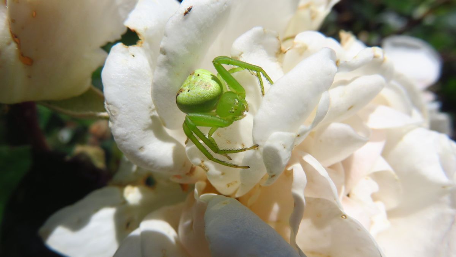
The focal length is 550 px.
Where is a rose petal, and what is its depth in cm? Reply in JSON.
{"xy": [138, 114], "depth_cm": 4.9}
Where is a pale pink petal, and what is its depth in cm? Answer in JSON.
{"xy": [333, 232], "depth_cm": 5.1}
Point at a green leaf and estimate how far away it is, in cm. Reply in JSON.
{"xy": [81, 104], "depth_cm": 5.8}
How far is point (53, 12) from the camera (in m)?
0.051
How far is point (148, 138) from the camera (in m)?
0.050
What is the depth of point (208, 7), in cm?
4.8
